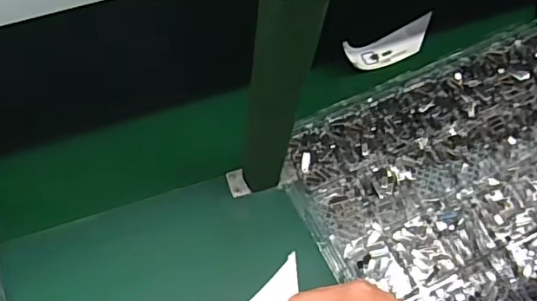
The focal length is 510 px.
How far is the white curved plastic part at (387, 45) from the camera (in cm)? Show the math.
Endpoints: (342, 47), (431, 17)
Actual span ≈ 15.4 cm
Span in pixels = √((431 - 342)² + (47 - 17)²) = 94 px
Distance from the camera = focal length × actual span / span in pixels = 510 × 15.4 / 94 = 83.6 cm
